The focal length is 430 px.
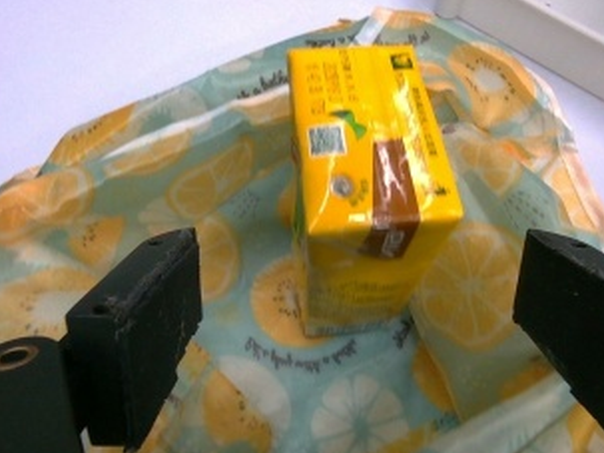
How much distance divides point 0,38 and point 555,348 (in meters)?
0.342

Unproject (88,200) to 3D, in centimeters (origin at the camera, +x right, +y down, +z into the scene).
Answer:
(-7.9, -1.0, 16.5)

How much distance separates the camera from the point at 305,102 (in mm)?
120

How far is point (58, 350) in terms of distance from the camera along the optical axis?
0.211ft

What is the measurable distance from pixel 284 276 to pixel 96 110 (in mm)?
152

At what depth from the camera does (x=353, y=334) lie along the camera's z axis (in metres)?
0.195

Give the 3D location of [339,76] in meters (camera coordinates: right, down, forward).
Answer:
(0.011, -0.043, 0.125)

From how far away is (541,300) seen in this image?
0.285 feet

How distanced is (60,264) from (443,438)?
146 millimetres

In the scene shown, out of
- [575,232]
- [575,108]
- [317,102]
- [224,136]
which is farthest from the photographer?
[575,108]

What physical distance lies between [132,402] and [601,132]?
28.6 cm

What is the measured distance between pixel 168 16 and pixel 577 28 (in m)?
0.252

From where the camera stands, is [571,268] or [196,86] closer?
[571,268]

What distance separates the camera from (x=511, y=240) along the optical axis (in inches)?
6.09

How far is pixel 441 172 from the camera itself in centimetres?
11.1

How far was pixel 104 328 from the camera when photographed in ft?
0.211

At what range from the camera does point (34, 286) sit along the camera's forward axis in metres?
0.151

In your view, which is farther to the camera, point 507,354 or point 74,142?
point 74,142

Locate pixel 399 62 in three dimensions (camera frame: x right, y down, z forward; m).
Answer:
(0.029, -0.049, 0.127)

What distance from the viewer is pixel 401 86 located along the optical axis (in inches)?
4.87

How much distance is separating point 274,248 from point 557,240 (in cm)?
14.4

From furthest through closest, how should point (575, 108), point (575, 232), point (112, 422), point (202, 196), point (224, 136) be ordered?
point (575, 108), point (202, 196), point (224, 136), point (575, 232), point (112, 422)

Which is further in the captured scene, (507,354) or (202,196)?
(202,196)
